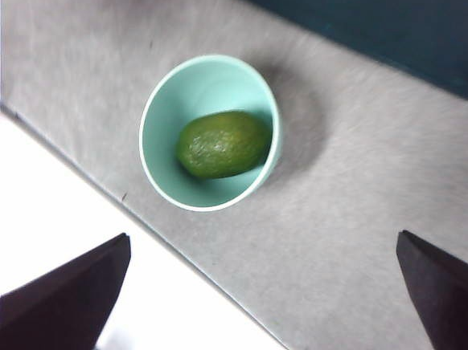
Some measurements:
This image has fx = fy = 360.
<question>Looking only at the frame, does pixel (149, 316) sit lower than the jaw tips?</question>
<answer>Yes.</answer>
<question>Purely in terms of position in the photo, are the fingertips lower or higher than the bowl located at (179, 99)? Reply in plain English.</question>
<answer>The fingertips are lower in the photo.</answer>
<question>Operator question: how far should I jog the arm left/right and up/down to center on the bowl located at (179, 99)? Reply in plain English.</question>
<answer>The move is 75 millimeters to the left and 3 millimeters up.</answer>
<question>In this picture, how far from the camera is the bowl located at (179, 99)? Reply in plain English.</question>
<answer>I'd estimate 320 millimeters.</answer>
